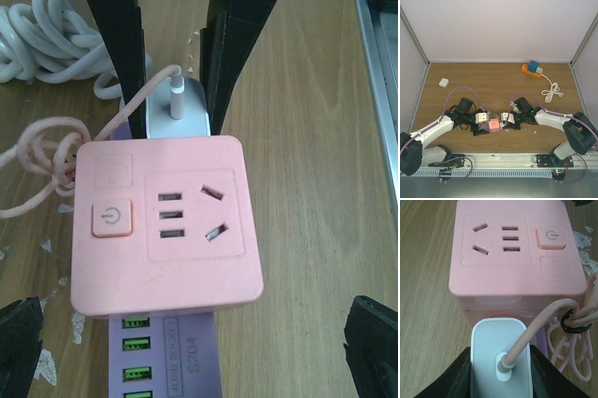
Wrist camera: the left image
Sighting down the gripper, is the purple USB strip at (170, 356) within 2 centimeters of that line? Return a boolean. false
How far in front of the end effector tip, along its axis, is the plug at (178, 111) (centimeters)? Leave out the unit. 6.9
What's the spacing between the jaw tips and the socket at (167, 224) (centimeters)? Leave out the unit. 3.0
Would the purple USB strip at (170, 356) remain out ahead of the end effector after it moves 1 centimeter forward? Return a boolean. true
